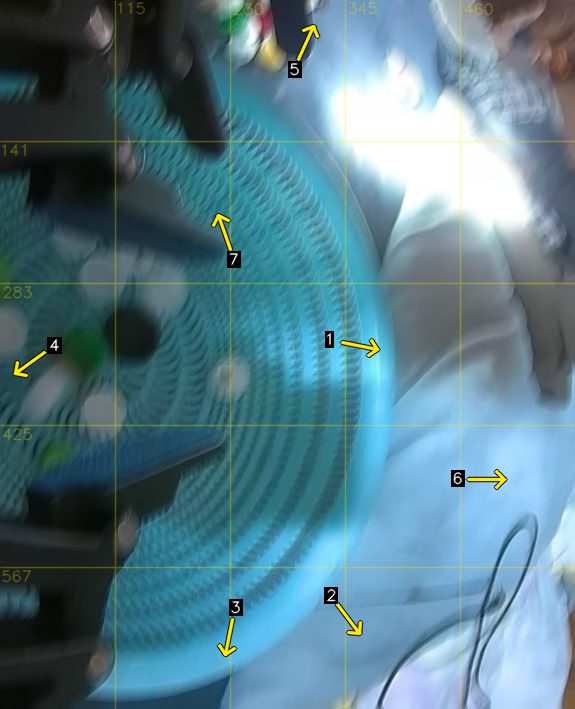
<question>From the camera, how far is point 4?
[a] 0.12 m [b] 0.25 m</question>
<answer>b</answer>
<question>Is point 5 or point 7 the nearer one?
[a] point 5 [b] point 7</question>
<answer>b</answer>
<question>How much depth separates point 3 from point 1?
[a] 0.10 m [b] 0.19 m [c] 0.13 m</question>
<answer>c</answer>
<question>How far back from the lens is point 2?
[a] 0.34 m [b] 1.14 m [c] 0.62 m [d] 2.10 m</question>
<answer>a</answer>
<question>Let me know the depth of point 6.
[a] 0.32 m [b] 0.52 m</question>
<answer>b</answer>
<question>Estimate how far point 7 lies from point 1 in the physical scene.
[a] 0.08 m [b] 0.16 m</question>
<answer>b</answer>
